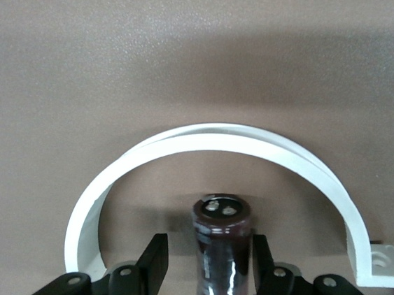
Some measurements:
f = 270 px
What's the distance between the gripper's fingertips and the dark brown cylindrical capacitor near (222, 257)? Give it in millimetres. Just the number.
33

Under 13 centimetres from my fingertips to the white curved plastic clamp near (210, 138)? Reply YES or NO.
YES

